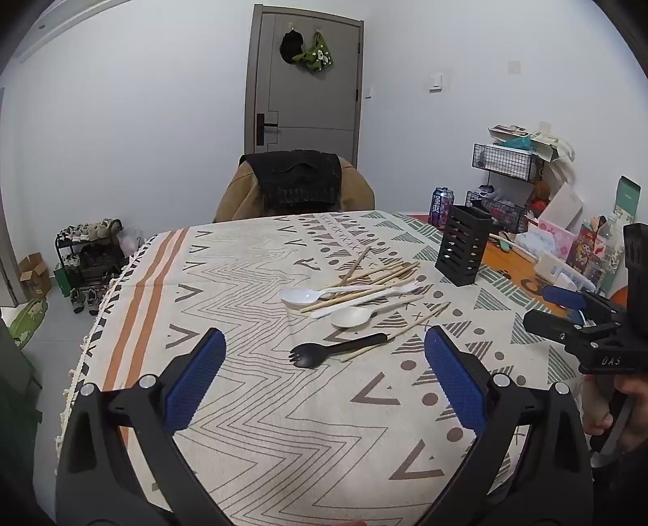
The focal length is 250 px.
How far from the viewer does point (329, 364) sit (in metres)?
0.24

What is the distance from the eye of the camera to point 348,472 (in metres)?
0.14

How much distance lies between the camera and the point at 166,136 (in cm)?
130.8

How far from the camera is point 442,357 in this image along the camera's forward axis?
0.09 metres

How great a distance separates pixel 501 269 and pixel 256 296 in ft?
1.70

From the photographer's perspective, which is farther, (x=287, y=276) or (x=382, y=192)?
(x=382, y=192)

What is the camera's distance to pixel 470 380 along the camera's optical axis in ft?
0.22

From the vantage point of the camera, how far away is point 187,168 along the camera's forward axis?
1.48 metres

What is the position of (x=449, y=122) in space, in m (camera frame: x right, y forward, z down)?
(0.628, 0.988, -0.682)

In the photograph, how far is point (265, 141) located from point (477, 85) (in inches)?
55.21

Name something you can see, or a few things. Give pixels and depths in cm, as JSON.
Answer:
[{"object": "glossy white spoon", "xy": [299, 296], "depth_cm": 33.2}, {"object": "matte black spork", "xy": [338, 350], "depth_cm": 25.2}, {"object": "counter", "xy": [251, 437], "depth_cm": 16.2}, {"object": "cream spoon", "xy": [351, 316], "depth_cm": 30.3}]

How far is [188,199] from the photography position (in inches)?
62.05

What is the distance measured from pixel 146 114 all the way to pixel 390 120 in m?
1.68

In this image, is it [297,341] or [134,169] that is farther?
[134,169]

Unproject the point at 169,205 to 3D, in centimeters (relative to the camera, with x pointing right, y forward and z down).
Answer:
(-112.3, 153.7, -39.3)

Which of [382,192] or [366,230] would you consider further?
[382,192]

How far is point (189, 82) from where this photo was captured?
1.19m

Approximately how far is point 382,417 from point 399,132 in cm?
157.1
